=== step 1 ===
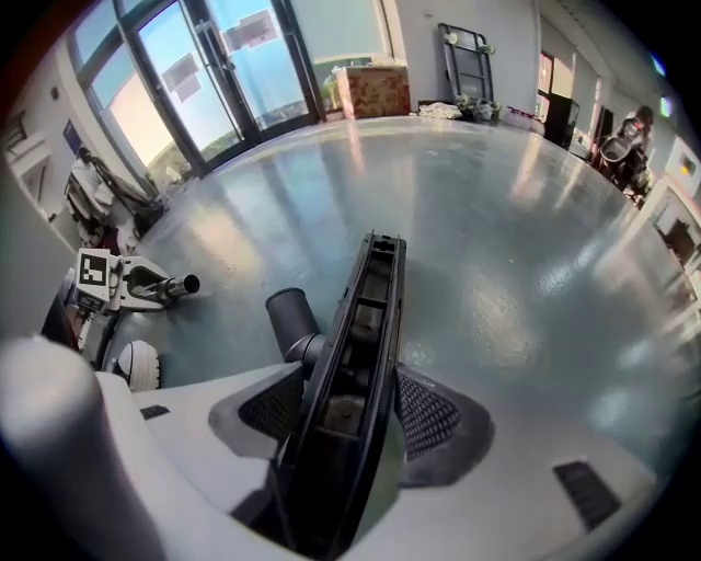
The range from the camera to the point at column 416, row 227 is 0.212 m.
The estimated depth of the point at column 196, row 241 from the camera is 0.354 m.
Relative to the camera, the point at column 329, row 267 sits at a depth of 0.200 m.
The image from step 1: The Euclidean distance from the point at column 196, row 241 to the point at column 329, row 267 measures 0.437 m.
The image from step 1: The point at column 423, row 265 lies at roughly 0.177 m from the camera.
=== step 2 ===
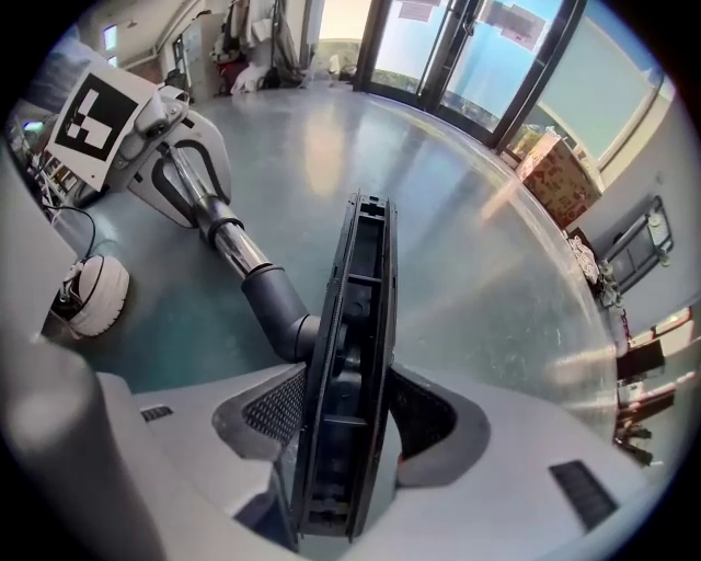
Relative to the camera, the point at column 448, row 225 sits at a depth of 0.247 m.
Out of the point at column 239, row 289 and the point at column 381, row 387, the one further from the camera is the point at column 239, row 289.
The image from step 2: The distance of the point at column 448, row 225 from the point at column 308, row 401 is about 0.303 m.
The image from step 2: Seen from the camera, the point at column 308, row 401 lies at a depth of 0.089 m.
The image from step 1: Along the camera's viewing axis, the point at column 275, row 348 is 0.156 m out.
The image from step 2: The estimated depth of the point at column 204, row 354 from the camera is 0.113 m.
